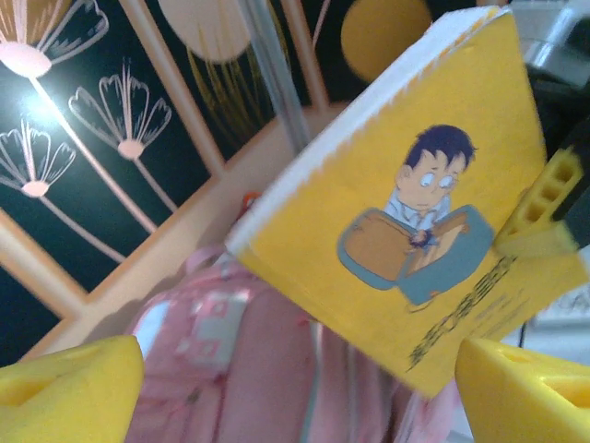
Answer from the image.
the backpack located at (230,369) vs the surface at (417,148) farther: The backpack located at (230,369).
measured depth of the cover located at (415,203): 0.172 m.
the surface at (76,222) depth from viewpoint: 0.521 m.
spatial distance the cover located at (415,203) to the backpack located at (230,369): 0.342 m.
